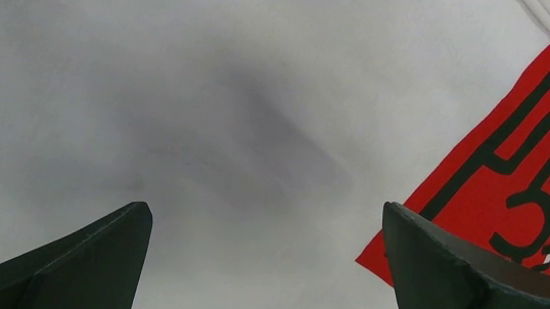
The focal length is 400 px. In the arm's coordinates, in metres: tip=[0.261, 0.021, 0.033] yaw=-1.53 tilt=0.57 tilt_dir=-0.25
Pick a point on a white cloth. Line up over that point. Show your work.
White cloth: pixel (258, 68)
Where the gripper would land: (256, 184)
Error right in the image ≈ 0.001 m
Error up in the image ≈ 0.049 m
Image right, in the arm's axes = (cos(yaw), sin(yaw)) = (cos(-1.53), sin(-1.53)) = (0.041, -0.999)
Image up, in the arm's axes = (-sin(yaw), cos(yaw)) = (0.999, 0.041)
Move = error right · image right + error up · image up = 0.001 · (0.041, -0.999) + 0.049 · (0.999, 0.041) = (0.049, 0.001) m
New position = tip + move = (0.261, 0.021) + (0.049, 0.001) = (0.310, 0.022) m
Length of the move = √(0.049² + 0.001²) = 0.049 m
Lined up before moving (within 0.02 m)? 0.049 ≥ 0.02, so no
